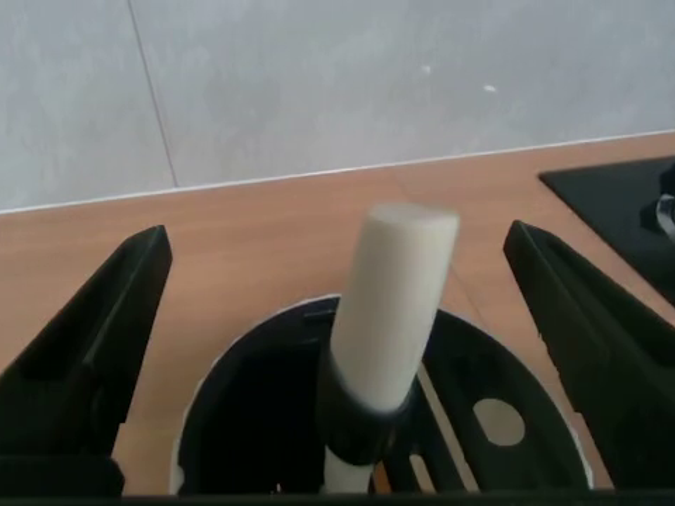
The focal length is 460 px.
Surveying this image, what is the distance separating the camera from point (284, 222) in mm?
574

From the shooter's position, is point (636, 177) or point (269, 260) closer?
point (269, 260)

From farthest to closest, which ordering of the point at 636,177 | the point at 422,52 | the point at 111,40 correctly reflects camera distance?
the point at 636,177
the point at 422,52
the point at 111,40

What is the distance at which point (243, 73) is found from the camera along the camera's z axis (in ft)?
1.847

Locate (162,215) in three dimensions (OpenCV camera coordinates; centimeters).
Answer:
(-22.4, -4.8, 56.8)

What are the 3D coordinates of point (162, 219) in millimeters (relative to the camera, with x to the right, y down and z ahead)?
(-222, -42, 563)

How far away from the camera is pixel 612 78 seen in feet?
2.298

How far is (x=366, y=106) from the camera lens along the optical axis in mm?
630

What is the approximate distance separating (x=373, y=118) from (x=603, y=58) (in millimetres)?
342

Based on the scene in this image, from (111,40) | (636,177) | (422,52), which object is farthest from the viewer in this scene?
(636,177)

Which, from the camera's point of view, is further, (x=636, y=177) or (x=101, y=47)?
(x=636, y=177)

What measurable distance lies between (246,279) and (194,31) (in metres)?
0.295

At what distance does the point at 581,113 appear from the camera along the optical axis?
72.8 cm

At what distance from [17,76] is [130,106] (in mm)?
125

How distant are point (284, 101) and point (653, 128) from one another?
623mm

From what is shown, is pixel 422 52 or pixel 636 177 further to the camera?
pixel 636 177

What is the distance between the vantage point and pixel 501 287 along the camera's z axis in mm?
512

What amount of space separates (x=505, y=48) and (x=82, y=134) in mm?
567

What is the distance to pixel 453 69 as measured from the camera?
0.625 meters

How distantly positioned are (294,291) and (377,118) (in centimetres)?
29.9

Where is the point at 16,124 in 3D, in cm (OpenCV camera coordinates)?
(-39.8, -16.0, 53.5)

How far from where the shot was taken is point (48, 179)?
0.587 metres

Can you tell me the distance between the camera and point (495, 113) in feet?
2.259
